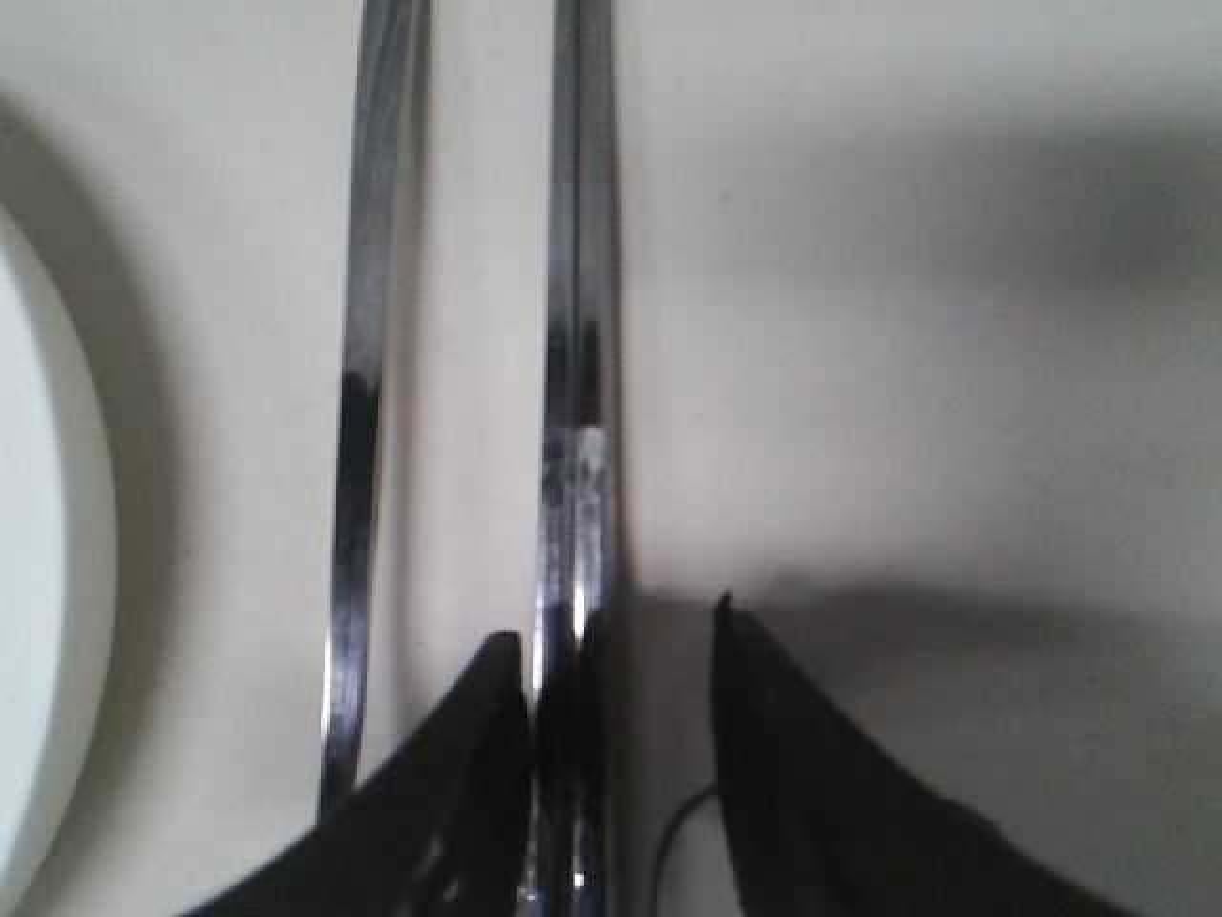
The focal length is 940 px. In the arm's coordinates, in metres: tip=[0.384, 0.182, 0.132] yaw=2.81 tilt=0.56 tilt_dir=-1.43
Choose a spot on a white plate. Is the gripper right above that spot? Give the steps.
White plate: at (58, 495)
Going straight down, the gripper lands at: (655, 681)
Offset right in the image ≈ -0.086 m
Offset up in the image ≈ 0.029 m
Image right, in the arm's axes = (cos(yaw), sin(yaw)) = (cos(2.81), sin(2.81)) = (-0.946, 0.326)
Image up, in the arm's axes = (-sin(yaw), cos(yaw)) = (-0.326, -0.946)
Move = offset right × image right + offset up × image up = -0.086 × (-0.946, 0.326) + 0.029 × (-0.326, -0.946) = (0.072, -0.055) m
New position = tip + move = (0.384, 0.182) + (0.072, -0.055) = (0.456, 0.127) m
Length of the move = √(0.072² + (-0.055)²) = 0.091 m
Lined up (within 0.02 m)? 0.091 ≥ 0.02, so no
